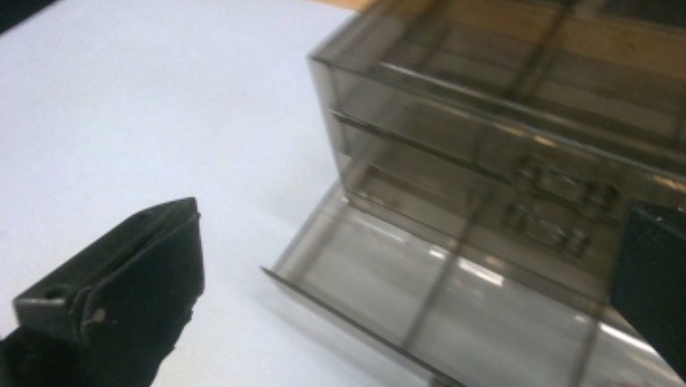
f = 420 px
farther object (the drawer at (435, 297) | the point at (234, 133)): point at (234, 133)
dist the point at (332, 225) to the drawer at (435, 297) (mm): 75
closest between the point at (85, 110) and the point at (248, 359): point at (248, 359)
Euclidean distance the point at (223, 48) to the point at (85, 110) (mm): 130
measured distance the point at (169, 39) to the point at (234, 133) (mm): 168
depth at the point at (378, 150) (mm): 211
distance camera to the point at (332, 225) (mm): 254
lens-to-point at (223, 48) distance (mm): 389
